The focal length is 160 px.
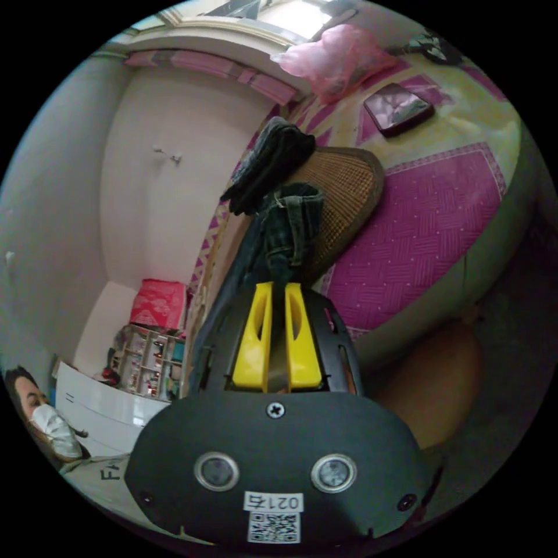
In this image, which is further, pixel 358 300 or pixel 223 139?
pixel 223 139

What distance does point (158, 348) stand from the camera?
242.6cm

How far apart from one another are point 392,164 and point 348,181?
0.219ft

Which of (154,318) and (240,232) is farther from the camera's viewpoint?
(154,318)

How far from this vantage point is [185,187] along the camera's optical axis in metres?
1.716

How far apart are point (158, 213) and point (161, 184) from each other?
0.433 metres

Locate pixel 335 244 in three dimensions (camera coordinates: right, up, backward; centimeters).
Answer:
(6.6, 4.7, -18.8)

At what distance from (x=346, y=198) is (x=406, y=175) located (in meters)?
0.083

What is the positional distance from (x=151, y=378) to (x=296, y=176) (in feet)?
11.297

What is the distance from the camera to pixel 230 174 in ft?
5.578

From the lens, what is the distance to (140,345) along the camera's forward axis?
2.253 metres

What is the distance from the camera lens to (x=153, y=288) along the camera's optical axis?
2605mm

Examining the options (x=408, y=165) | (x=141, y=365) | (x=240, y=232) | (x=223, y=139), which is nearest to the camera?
(x=408, y=165)

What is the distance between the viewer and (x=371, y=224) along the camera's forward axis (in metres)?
0.158

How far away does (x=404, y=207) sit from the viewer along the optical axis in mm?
124

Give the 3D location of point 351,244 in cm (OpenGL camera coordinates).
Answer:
(8.2, 4.5, -17.8)

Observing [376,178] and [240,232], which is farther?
[240,232]

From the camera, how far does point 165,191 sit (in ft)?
5.525

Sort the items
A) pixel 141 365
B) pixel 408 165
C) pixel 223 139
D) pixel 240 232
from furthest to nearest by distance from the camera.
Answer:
pixel 141 365, pixel 223 139, pixel 240 232, pixel 408 165

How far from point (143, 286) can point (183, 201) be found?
6.170ft

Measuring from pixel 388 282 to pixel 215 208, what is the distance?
2342 mm

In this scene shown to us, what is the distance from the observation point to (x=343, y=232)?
0.591ft

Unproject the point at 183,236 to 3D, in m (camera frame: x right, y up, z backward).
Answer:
(-1.492, 0.729, -2.231)
